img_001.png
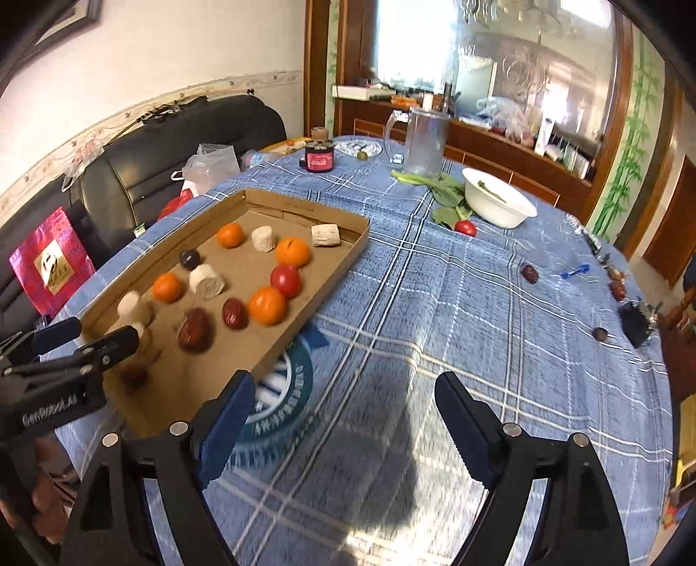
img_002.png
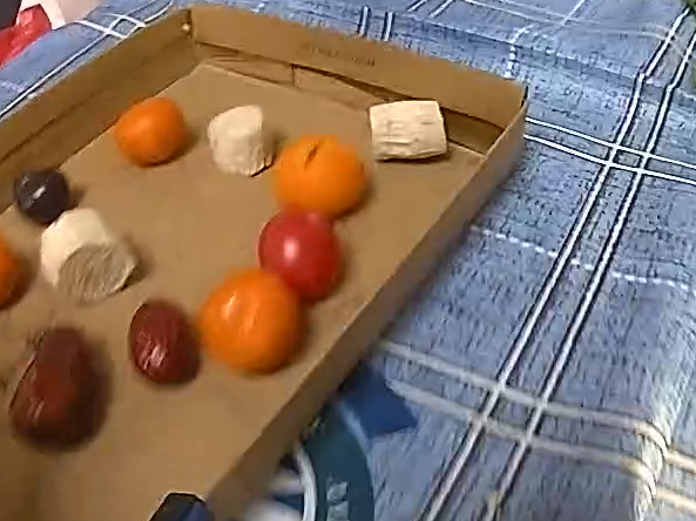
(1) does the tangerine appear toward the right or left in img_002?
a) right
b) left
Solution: b) left
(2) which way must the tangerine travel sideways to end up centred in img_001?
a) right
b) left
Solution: a) right
